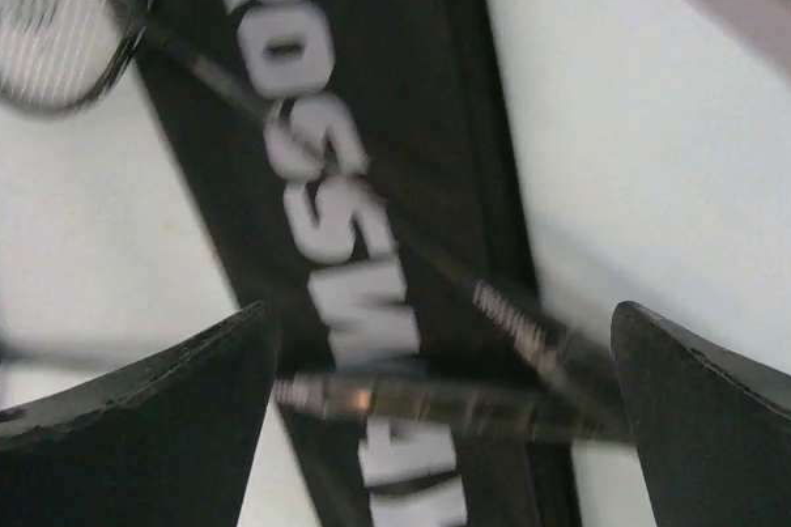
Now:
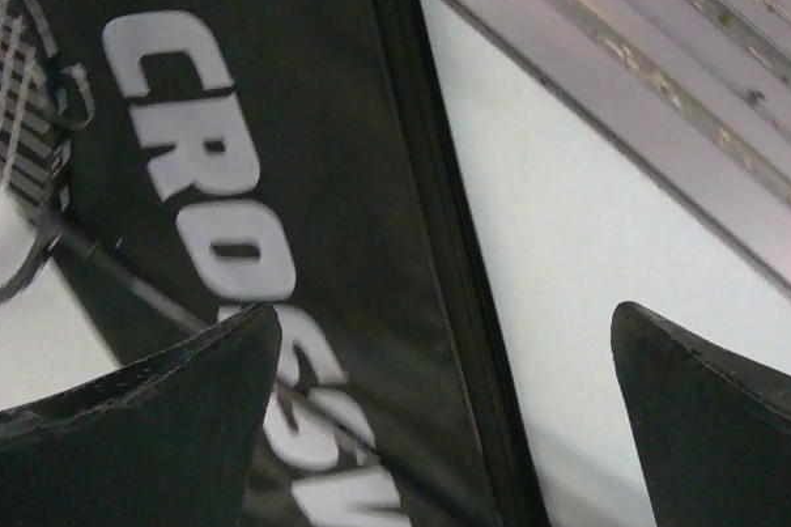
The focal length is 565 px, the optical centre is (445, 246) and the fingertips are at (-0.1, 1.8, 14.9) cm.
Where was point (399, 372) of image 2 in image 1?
[416, 165]
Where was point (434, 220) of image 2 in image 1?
[458, 9]
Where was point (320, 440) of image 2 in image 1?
[339, 229]
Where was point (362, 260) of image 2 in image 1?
[393, 50]
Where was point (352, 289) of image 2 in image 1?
[381, 77]
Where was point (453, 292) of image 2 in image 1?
[469, 74]
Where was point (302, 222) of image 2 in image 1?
[345, 18]
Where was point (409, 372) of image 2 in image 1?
[426, 163]
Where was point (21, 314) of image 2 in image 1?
[102, 117]
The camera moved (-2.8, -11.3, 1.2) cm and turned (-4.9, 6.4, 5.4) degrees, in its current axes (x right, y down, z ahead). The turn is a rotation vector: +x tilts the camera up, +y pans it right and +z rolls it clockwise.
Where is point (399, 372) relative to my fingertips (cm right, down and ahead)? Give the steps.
In image 1: (416, 165)
Lens distortion: small
With the camera's turn undone = (416, 165) rotated by (4.9, -6.4, -5.4) degrees = (341, 120)
Shift in y = 120 - 372 = -252 px
Pixels from centre = 120 - 246 = -126 px
Depth = (focal length × move down - pixels from centre × move ahead) / shift = (565 × (-11.3) - (-126) × 1.2) / (-252) = (-6384.5 - (-151.2)) / (-252) = -6233.3 / (-252) = 24.7 cm
Right of the camera = (x - centre x) × depth / focal length = (399 - 445) × 24.7 / 565 = -2.0 cm
Down from the camera = (y - centre y) × depth / focal length = (372 - 246) × 24.7 / 565 = 5.5 cm
From the fingertips = (right, down, depth) - fingertips = (-2.0, 5.5, 24.7) - (-0.1, 1.8, 14.9) = (-1.9, 3.7, 9.8) cm
Between the fingers? no
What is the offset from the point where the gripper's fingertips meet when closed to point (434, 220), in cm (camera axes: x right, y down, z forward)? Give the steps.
In image 1: (458, 9)
Lens distortion: small
With the camera's turn undone = (458, 9) rotated by (4.9, -6.4, -5.4) degrees = (368, -49)
Shift in y = -49 - 220 = -269 px
Pixels from centre = -49 - 246 = -295 px
Depth = (focal length × move down - pixels from centre × move ahead) / shift = (565 × (-11.3) - (-295) × 1.2) / (-269) = (-6384.5 - (-354)) / (-269) = -6030.5 / (-269) = 22.4 cm
Right of the camera = (x - centre x) × depth / focal length = (434 - 445) × 22.4 / 565 = -0.4 cm
Down from the camera = (y - centre y) × depth / focal length = (220 - 246) × 22.4 / 565 = -1.0 cm
From the fingertips = (right, down, depth) - fingertips = (-0.4, -1.0, 22.4) - (-0.1, 1.8, 14.9) = (-0.3, -2.8, 7.5) cm
Between the fingers? no
